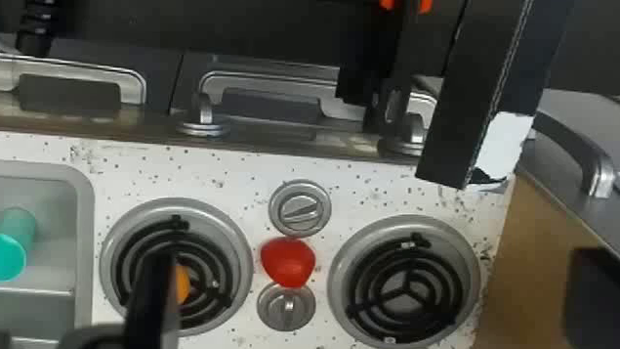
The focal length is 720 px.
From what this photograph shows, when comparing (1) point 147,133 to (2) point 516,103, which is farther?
(1) point 147,133

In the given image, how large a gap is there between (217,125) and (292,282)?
0.15 meters

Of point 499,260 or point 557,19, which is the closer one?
point 557,19

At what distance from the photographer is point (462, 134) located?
1.489 feet

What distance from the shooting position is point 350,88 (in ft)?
1.54

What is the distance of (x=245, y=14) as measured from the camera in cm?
43.0

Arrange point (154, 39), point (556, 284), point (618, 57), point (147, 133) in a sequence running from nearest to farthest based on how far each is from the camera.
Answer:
1. point (154, 39)
2. point (618, 57)
3. point (556, 284)
4. point (147, 133)

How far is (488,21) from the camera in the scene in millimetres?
434

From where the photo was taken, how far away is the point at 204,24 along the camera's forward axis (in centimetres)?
42.9

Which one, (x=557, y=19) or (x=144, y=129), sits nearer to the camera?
(x=557, y=19)

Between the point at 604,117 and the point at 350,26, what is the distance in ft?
1.75

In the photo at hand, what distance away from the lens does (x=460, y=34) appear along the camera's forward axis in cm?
44.4

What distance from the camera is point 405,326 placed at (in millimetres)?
651

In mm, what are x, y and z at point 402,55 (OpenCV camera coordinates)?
(54, -70, 432)

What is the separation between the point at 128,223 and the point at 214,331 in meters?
0.13

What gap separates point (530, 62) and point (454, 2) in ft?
0.19

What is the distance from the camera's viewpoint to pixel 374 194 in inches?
24.49

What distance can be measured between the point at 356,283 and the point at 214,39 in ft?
0.95

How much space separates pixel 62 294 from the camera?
2.280 ft

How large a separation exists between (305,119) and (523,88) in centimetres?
28.5

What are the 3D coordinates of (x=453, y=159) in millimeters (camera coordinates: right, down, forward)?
(90, -9, 460)

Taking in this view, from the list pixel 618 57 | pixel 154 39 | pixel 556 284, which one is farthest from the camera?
pixel 556 284

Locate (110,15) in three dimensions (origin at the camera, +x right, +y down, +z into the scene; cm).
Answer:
(-11.8, -9.5, 42.1)
